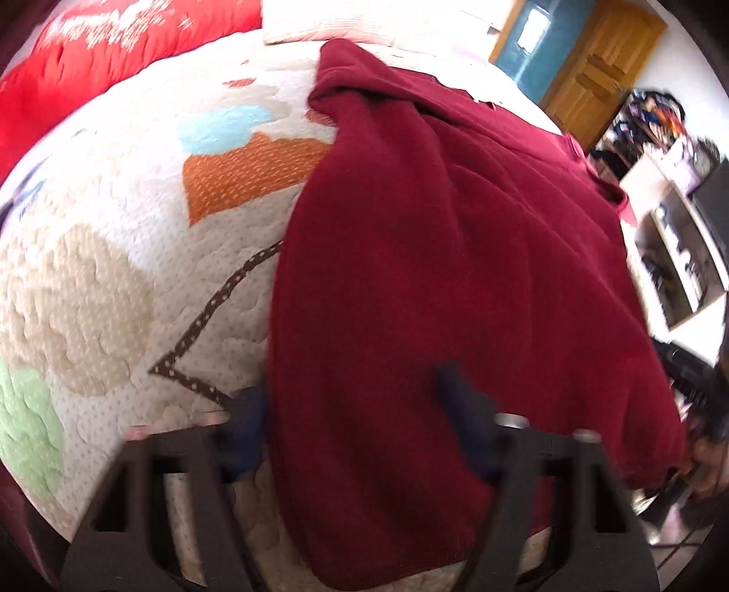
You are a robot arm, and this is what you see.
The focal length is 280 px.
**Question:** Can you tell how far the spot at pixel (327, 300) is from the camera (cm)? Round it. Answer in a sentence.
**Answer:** It's about 12 centimetres away.

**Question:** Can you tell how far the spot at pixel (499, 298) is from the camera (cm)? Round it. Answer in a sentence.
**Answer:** It's about 13 centimetres away.

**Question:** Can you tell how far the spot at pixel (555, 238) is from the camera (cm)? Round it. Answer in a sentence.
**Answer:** It's about 16 centimetres away.

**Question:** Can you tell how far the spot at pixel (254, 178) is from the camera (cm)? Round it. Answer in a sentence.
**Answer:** It's about 15 centimetres away.

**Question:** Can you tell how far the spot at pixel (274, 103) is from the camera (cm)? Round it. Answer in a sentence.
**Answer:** It's about 21 centimetres away.

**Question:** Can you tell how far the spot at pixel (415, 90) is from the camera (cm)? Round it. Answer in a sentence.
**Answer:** It's about 22 centimetres away.

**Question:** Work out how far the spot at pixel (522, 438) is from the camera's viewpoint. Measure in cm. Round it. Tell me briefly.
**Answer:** Looks like 6 centimetres.

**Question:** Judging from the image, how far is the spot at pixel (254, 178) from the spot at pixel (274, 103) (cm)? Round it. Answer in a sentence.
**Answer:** It's about 13 centimetres.

